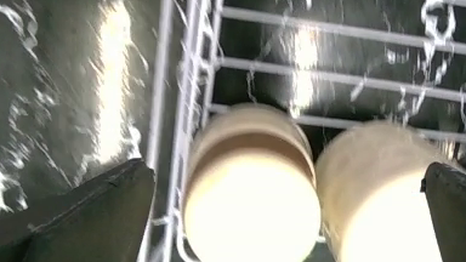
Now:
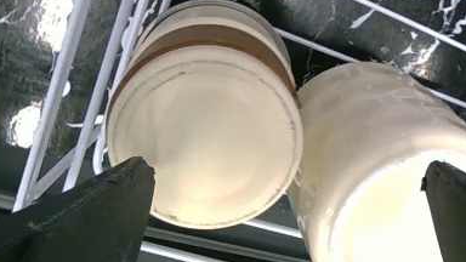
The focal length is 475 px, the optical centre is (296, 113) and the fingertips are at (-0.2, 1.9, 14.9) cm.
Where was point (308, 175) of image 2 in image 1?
[333, 222]
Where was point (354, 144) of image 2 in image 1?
[364, 193]
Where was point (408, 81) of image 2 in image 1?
[404, 133]
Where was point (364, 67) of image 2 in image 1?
[365, 130]
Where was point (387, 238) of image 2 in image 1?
[400, 259]
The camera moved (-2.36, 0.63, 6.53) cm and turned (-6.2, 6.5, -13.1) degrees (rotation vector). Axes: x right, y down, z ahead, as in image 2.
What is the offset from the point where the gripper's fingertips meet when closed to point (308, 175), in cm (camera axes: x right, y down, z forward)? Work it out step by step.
In image 1: (333, 222)
Lens distortion: small
Corrected for the turn = (333, 222) rotated by (6.2, -6.5, 13.1) degrees = (260, 169)
Shift in x = 260 - 308 = -48 px
Pixels from centre = 260 - 296 = -36 px
Depth = (focal length * move right - pixels from centre * move ahead) / shift = (475 * (-2.36) - (-36) * 6.53) / (-48) = (-1121 - (-235.08)) / (-48) = -885.92 / (-48) = 18.5 cm
Right of the camera = (x - centre x) * depth / focal length = (308 - 296) * 18.5 / 475 = 0.5 cm
Down from the camera = (y - centre y) * depth / focal length = (175 - 113) * 18.5 / 475 = 2.4 cm
From the fingertips = (right, down, depth) - fingertips = (0.5, 2.4, 18.5) - (-0.2, 1.9, 14.9) = (0.7, 0.5, 3.6) cm
Between the fingers? no
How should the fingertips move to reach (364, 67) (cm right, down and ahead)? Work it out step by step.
In image 1: (365, 130)
Lens distortion: small
Corrected for the turn = (365, 130) rotated by (6.2, -6.5, 13.1) degrees = (311, 88)
Shift in x = 311 - 364 = -53 px
Pixels from centre = 311 - 296 = 15 px
Depth = (focal length * move right - pixels from centre * move ahead) / shift = (475 * (-2.36) - 15 * 6.53) / (-53) = (-1121 - 97.95) / (-53) = -1218.95 / (-53) = 23.0 cm
Right of the camera = (x - centre x) * depth / focal length = (364 - 296) * 23.0 / 475 = 3.3 cm
Down from the camera = (y - centre y) * depth / focal length = (67 - 113) * 23.0 / 475 = -2.2 cm
From the fingertips = (right, down, depth) - fingertips = (3.3, -2.2, 23.0) - (-0.2, 1.9, 14.9) = (3.5, -4.1, 8.1) cm
Between the fingers? no
